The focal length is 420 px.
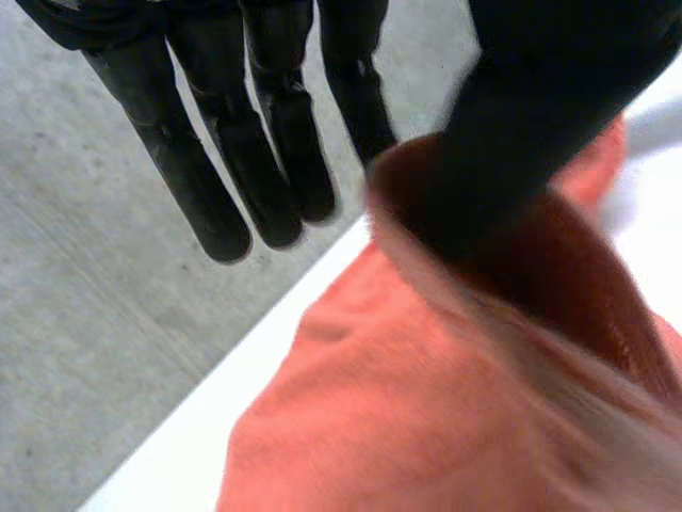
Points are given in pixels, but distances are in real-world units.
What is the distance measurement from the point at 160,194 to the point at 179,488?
440 millimetres

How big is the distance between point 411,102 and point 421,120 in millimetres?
47

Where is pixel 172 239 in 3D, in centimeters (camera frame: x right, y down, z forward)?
(-27.3, -3.2, 67.1)

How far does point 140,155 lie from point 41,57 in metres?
0.19

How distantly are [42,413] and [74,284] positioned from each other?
174 millimetres

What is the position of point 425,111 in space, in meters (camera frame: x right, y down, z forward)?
(0.208, -0.369, 1.038)

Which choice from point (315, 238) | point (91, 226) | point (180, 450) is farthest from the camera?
point (315, 238)

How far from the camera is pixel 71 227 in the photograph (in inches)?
23.57

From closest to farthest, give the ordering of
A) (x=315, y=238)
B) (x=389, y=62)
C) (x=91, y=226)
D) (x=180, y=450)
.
(x=180, y=450) → (x=91, y=226) → (x=315, y=238) → (x=389, y=62)

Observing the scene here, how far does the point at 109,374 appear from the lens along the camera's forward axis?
1.955ft

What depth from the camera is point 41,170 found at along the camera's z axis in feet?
1.93

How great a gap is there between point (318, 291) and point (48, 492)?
43.9 cm

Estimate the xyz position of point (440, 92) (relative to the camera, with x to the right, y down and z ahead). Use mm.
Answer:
(255, -434, 1080)

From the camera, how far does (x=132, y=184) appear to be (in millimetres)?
651

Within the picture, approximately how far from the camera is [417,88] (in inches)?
40.73

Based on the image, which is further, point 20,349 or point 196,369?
point 196,369

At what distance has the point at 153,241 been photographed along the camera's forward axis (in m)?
0.66

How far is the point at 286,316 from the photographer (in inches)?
25.32

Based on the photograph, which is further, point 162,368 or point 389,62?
point 389,62

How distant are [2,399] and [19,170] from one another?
0.31m

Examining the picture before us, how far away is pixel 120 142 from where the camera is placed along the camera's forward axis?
65.2 cm

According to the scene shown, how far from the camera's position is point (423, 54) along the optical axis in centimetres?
106.7

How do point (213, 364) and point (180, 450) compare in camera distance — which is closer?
point (180, 450)
